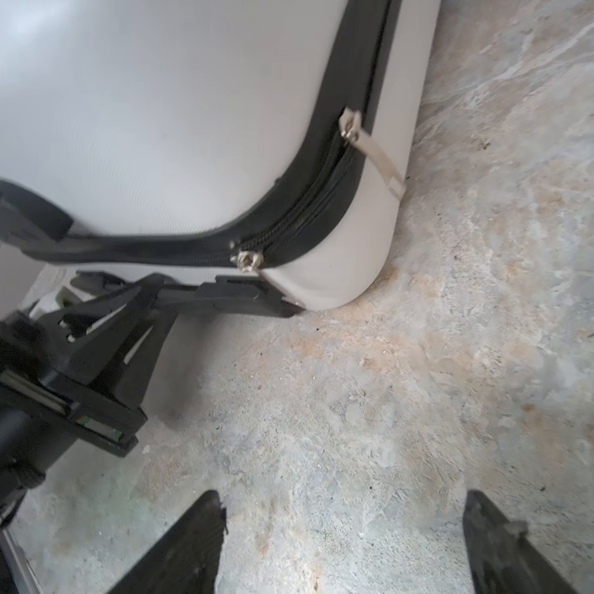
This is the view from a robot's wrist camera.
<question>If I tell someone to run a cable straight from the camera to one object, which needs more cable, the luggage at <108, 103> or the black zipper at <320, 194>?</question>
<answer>The black zipper.</answer>
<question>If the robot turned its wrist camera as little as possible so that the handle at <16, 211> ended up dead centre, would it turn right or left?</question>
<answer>Left.</answer>
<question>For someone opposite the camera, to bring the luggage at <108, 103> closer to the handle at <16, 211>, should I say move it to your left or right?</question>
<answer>Right.</answer>
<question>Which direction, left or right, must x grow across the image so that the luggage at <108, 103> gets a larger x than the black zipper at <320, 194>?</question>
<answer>Left.</answer>
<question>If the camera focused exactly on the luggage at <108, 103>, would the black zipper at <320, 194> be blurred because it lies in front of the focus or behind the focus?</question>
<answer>Behind the focus.</answer>
